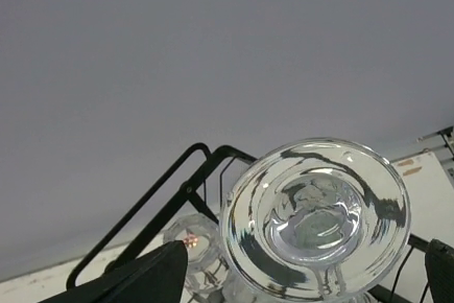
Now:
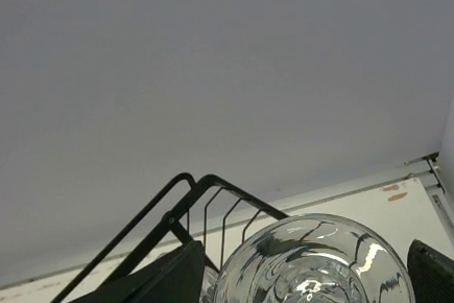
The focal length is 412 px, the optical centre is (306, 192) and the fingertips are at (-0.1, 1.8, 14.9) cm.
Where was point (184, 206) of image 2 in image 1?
[200, 176]
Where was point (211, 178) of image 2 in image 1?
[226, 148]
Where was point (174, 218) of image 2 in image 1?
[192, 188]
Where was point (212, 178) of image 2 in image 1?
[227, 148]
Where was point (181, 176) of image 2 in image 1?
[195, 146]
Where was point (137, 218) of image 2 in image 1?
[152, 190]
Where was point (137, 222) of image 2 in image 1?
[152, 194]
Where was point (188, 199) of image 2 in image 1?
[204, 169]
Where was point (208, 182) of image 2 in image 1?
[223, 153]
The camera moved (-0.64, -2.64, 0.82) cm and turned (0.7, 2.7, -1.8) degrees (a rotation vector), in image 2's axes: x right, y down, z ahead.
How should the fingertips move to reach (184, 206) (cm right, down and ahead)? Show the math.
In image 1: (200, 176)
Lens distortion: small
Without the rotation = (200, 176) rotated by (-0.7, -2.7, 1.8) degrees = (180, 177)
Disparity in y = 177 - 206 = -29 px
Pixels from centre = 177 - 192 = -15 px
Depth = (focal length * move down - pixels from centre * move ahead) / disparity = (412 * (-2.64) - (-15) * 0.82) / (-29) = (-1087.68 - (-12.3)) / (-29) = -1075.38 / (-29) = 37.1 cm
Right of the camera = (x - centre x) * depth / focal length = (184 - 306) * 37.1 / 412 = -11.0 cm
Down from the camera = (y - centre y) * depth / focal length = (206 - 192) * 37.1 / 412 = 1.3 cm
Offset = (right, down, depth) - fingertips = (-11.0, 1.3, 37.1) - (-0.1, 1.8, 14.9) = (-10.9, -0.5, 22.2) cm
Between the fingers? no
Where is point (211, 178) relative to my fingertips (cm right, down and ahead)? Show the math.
In image 1: (226, 148)
Lens distortion: small
Without the rotation = (226, 148) rotated by (-0.7, -2.7, 1.8) degrees = (207, 150)
Disparity in y = 150 - 178 = -28 px
Pixels from centre = 150 - 192 = -42 px
Depth = (focal length * move down - pixels from centre * move ahead) / disparity = (412 * (-2.64) - (-42) * 0.82) / (-28) = (-1087.68 - (-34.44)) / (-28) = -1053.24 / (-28) = 37.6 cm
Right of the camera = (x - centre x) * depth / focal length = (211 - 306) * 37.6 / 412 = -8.7 cm
Down from the camera = (y - centre y) * depth / focal length = (178 - 192) * 37.6 / 412 = -1.3 cm
Offset = (right, down, depth) - fingertips = (-8.7, -1.3, 37.6) - (-0.1, 1.8, 14.9) = (-8.6, -3.1, 22.7) cm
Between the fingers? no
